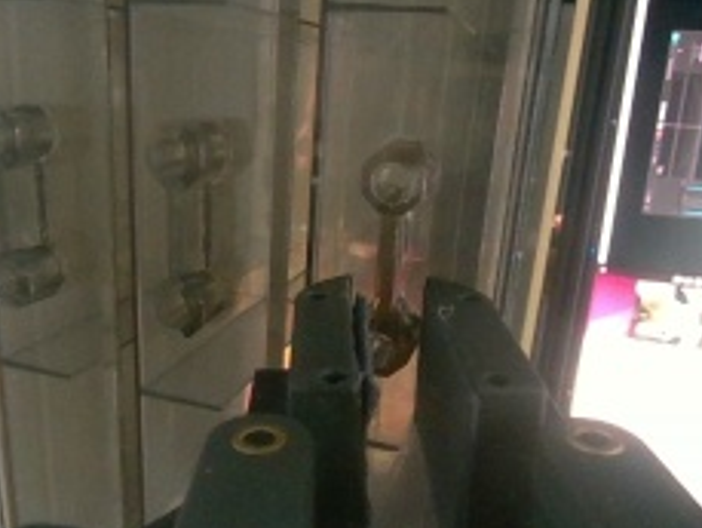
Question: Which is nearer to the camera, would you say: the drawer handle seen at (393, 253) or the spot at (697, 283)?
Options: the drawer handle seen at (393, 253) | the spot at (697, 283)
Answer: the drawer handle seen at (393, 253)

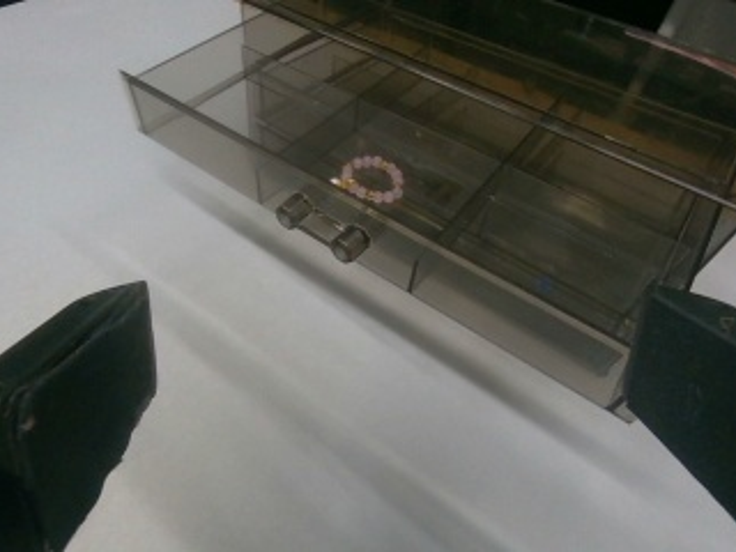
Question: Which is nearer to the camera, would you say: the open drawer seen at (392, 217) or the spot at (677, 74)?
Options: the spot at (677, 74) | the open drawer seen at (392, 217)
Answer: the open drawer seen at (392, 217)

